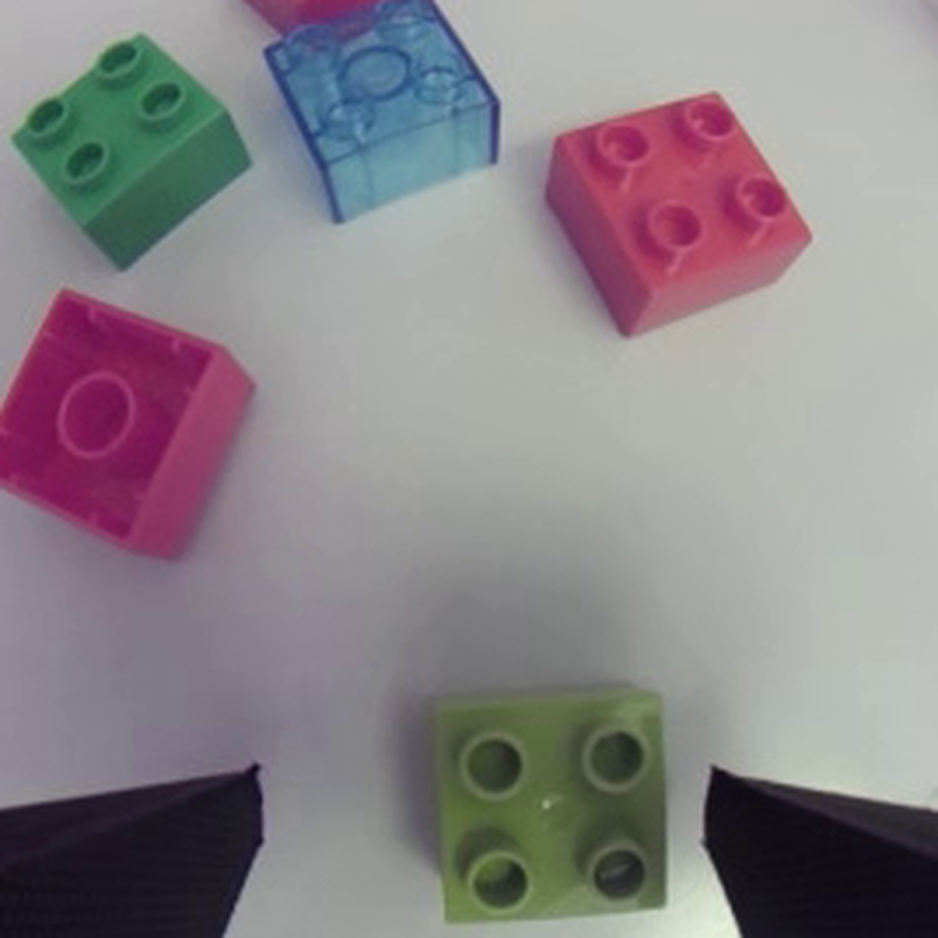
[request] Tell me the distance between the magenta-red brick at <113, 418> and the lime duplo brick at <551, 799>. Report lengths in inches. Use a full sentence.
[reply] Measured point to point, the magenta-red brick at <113, 418> and the lime duplo brick at <551, 799> are 3.3 inches apart.
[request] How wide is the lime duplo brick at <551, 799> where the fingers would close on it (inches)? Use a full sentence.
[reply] Width-wise, the lime duplo brick at <551, 799> comes in at 1.2 inches.
